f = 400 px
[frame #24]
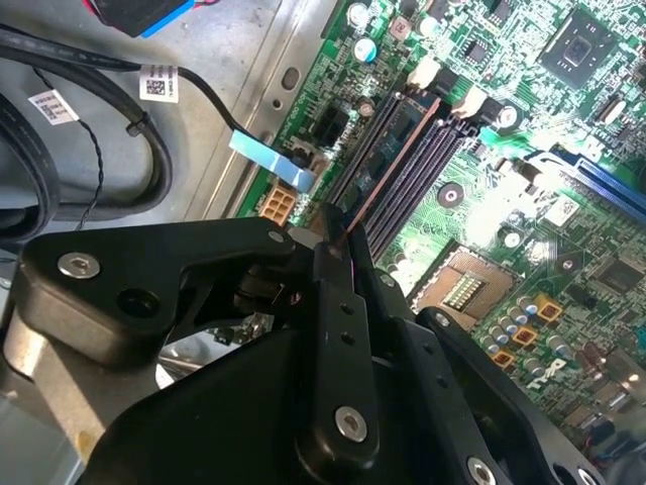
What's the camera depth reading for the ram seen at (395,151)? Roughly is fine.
I'd say 6 inches.
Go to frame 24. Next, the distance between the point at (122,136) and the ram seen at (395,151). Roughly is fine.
It's about 5 inches.
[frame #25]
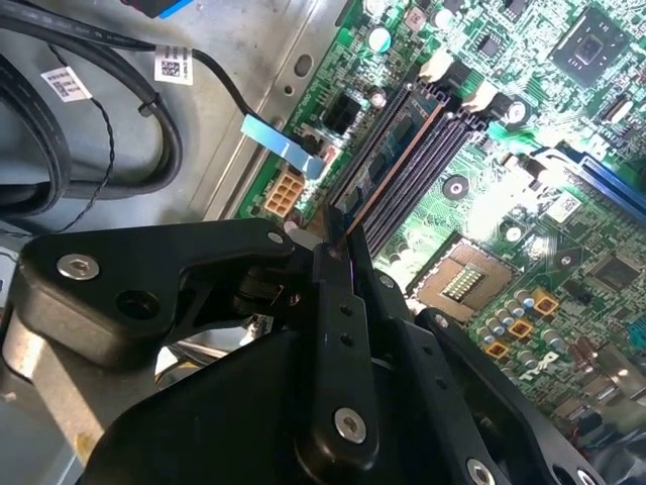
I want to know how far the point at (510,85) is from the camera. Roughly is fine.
I'd say 6 inches.
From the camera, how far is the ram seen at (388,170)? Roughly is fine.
The ram seen at (388,170) sits about 7 inches away.
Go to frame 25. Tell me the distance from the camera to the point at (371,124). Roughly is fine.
Somewhere near 7 inches.
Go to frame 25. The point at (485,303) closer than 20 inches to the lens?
yes
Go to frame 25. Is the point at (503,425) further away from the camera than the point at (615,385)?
no
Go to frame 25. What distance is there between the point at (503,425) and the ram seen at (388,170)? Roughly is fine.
I'd say 4 inches.
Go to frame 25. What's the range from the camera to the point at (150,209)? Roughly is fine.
8 inches or so.
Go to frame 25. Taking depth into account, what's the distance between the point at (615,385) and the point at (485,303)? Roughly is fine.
Around 4 inches.
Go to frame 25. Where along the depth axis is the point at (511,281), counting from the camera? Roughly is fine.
About 8 inches from the camera.
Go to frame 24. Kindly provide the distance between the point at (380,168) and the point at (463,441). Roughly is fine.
I get 5 inches.
